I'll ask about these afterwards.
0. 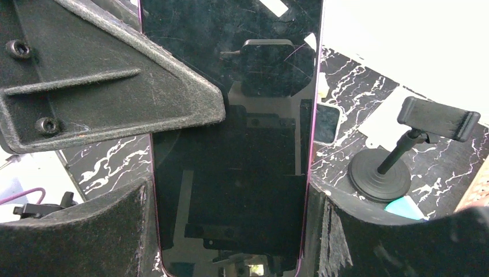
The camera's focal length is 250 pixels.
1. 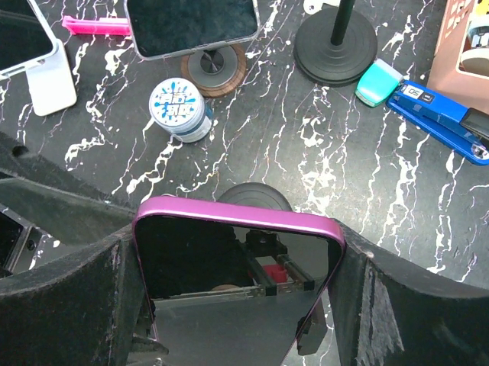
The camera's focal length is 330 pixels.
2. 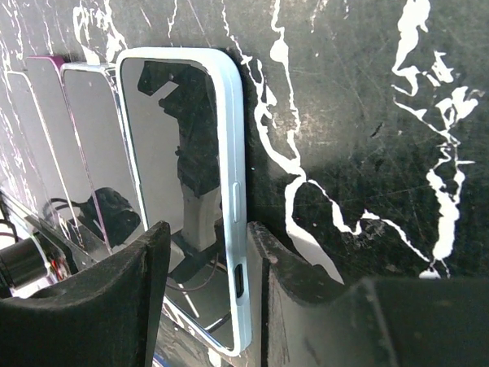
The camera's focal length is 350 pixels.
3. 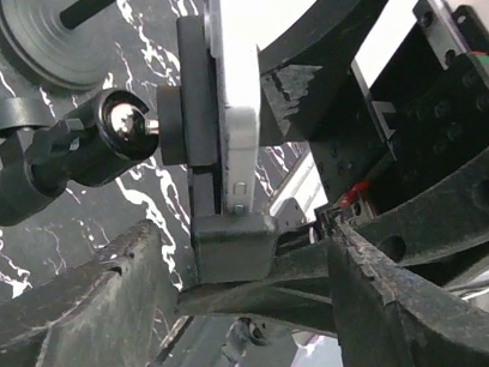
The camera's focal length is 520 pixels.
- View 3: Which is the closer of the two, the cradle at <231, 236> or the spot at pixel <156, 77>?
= cradle at <231, 236>
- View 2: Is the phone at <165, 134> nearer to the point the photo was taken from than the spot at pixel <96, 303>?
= no
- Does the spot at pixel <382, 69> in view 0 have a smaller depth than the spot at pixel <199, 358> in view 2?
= no
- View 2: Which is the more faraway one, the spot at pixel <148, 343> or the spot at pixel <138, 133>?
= spot at pixel <138, 133>
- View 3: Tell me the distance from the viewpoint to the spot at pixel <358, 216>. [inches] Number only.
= 8.9
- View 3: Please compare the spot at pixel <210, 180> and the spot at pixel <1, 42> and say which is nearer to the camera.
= spot at pixel <210, 180>
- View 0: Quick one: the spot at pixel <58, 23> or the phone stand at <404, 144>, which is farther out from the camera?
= phone stand at <404, 144>
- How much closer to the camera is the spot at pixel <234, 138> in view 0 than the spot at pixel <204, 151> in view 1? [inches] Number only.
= 14.0
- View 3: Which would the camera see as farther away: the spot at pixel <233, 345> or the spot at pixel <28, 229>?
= spot at pixel <233, 345>
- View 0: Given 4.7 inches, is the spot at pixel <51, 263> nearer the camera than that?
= yes
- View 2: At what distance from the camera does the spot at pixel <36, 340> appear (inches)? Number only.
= 1.9
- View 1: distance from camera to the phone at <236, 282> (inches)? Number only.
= 4.8
